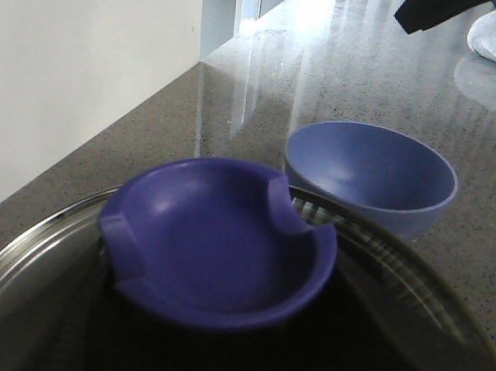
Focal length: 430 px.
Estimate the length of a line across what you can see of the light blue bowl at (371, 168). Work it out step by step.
Actual size ≈ 15.8 cm
Opposite edges: (294, 132), (445, 207)
Apparent size = √((445 - 294)² + (207 - 132)²) = 169 px
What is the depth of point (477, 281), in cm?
36.5
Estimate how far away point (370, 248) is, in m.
0.18
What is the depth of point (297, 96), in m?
0.67
